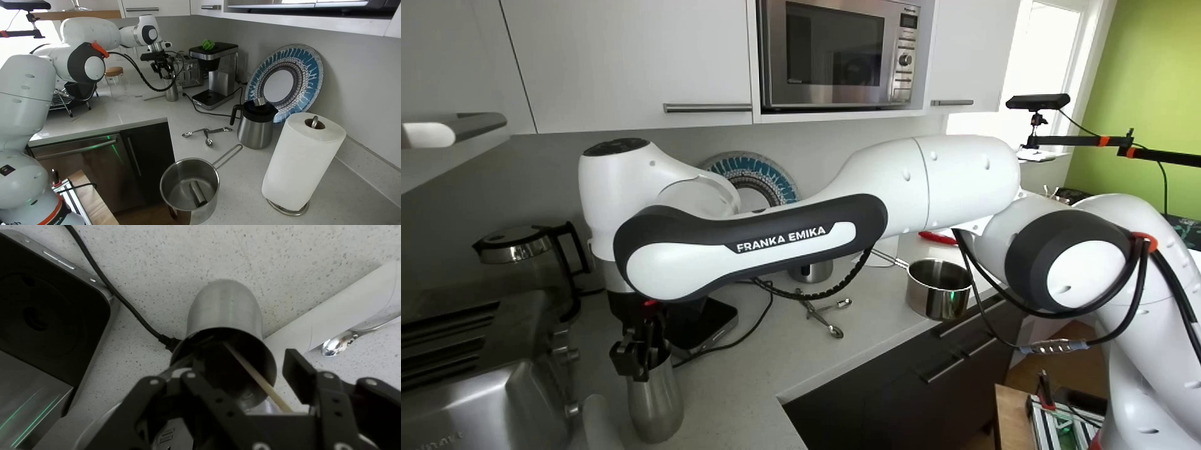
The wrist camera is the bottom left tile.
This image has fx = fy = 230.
In terms of depth, which comes first from the camera: point (377, 290) or point (87, 321)?

Point (377, 290), by the look of it.

Give me the depth of the white tube at pixel (348, 306).

It's 10.4 inches away.

i need the depth for point (388, 255)

I'd say 10.5 inches.

